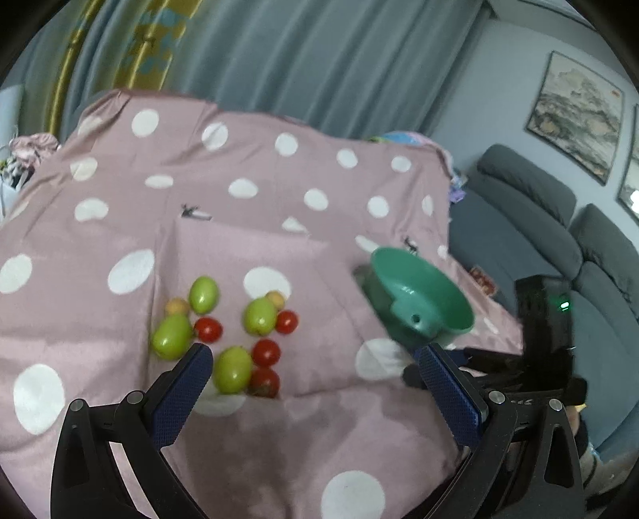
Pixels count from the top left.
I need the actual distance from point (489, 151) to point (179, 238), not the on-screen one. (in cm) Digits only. 139.2
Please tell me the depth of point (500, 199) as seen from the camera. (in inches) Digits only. 33.4
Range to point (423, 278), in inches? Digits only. 17.9
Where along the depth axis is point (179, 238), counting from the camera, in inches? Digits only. 12.0
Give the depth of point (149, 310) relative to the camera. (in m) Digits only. 0.194
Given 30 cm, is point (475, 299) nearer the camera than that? no
